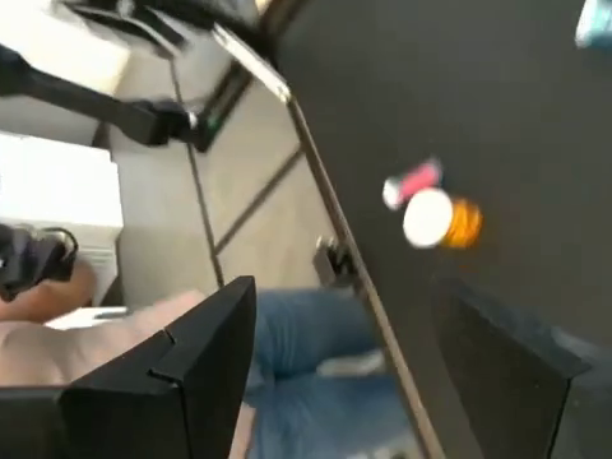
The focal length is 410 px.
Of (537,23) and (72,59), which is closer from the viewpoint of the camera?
(537,23)

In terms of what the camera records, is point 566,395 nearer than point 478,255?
Yes

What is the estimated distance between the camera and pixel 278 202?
2.13 m

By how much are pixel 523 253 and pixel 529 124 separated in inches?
4.60

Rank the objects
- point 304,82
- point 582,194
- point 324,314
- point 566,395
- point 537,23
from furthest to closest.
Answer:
1. point 324,314
2. point 304,82
3. point 537,23
4. point 582,194
5. point 566,395

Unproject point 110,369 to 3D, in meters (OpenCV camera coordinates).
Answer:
(-0.029, 0.021, 0.063)

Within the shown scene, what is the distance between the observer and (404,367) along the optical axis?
1.489ft

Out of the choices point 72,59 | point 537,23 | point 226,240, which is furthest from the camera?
point 72,59

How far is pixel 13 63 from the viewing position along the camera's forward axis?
594mm

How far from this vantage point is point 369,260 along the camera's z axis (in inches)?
20.09

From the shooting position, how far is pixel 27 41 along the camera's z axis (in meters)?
3.26

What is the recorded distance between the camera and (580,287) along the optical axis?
0.32m

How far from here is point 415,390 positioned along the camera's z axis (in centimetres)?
43.9

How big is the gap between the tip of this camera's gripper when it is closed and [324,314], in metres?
0.72

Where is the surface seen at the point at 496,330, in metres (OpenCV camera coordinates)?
(0.035, 0.018, 0.074)

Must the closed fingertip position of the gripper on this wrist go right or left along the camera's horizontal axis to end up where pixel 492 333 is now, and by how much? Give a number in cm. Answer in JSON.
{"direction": "right", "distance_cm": 2.2}

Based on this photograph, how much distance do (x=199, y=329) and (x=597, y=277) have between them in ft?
1.13

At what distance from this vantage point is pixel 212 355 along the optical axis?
72 mm

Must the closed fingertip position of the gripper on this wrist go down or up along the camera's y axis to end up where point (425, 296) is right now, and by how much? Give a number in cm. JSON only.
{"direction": "down", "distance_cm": 5.4}

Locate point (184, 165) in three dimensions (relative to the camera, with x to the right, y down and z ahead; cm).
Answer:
(-91.6, -48.7, 313.7)

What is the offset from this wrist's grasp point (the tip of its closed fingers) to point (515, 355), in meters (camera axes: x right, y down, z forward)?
(0.023, 0.004, -0.040)

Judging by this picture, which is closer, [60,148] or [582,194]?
[582,194]

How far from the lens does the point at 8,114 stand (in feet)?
13.14

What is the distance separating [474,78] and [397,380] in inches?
13.17

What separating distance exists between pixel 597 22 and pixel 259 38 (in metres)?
0.52

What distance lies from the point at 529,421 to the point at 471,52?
436mm

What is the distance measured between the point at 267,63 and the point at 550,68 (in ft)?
1.45
